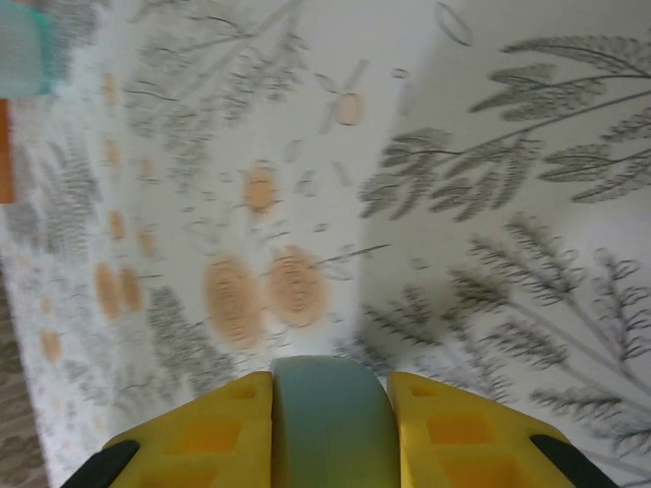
Seen from the camera, of the point at (x=26, y=173) and the point at (x=167, y=90) the further one is the point at (x=26, y=173).
In terms of distance to the camera, between the point at (x=250, y=162) and the point at (x=436, y=197) the larger belongs to the point at (x=250, y=162).
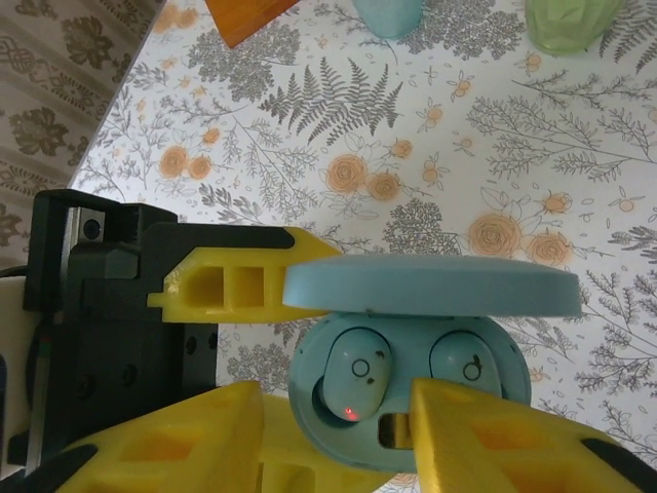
Seen from the camera, of the point at (x=53, y=157) and the point at (x=385, y=82) the further one is the point at (x=53, y=157).
In terms of distance to the camera, between the point at (x=255, y=376) and the point at (x=425, y=410) the larger belongs to the point at (x=255, y=376).
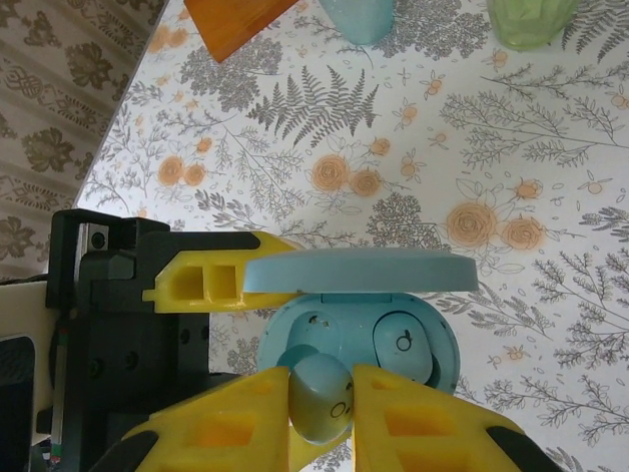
Seen from the camera, of the point at (x=381, y=295) and the point at (x=605, y=92) the further one is the point at (x=605, y=92).
In terms of distance to the camera, between the point at (x=38, y=288) and the point at (x=164, y=358) the larger belongs to the point at (x=164, y=358).
